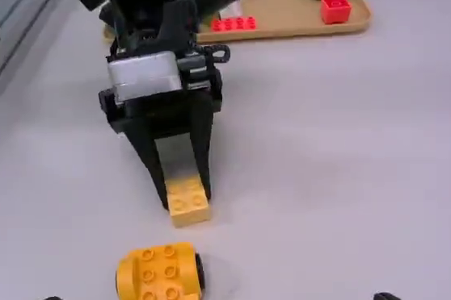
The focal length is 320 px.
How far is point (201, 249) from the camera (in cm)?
25.7
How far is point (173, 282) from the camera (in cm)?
22.0
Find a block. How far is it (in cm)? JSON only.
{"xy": [189, 207], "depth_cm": 25.8}
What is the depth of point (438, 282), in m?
0.228
